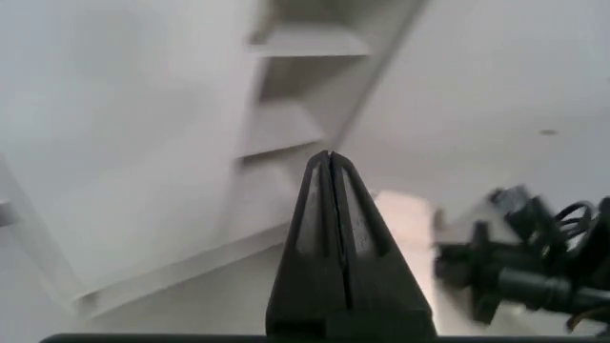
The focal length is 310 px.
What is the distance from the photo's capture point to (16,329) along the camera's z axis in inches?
11.49

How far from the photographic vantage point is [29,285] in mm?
269

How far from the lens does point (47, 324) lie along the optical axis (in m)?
0.313
